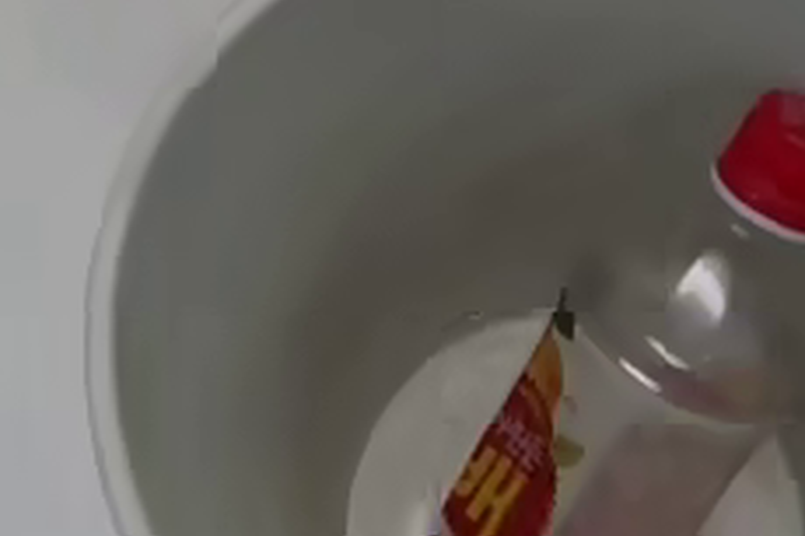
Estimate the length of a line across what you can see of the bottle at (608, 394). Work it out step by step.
True span ≈ 6.0 cm
Opposite edges: (536, 342), (730, 481)
Apparent span = sqrt((730 - 536)^2 + (481 - 342)^2) = 239 px
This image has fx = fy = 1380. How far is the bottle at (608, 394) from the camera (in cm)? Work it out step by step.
Distance = focal length * true span / apparent span = 1380 * 6.0 / 239 = 34.6 cm
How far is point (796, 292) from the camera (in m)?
0.369
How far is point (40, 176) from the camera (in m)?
0.557
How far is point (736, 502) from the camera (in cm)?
45.9
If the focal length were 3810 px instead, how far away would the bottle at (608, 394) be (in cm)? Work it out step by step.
Distance = focal length * true span / apparent span = 3810 * 6.0 / 239 = 95.6 cm
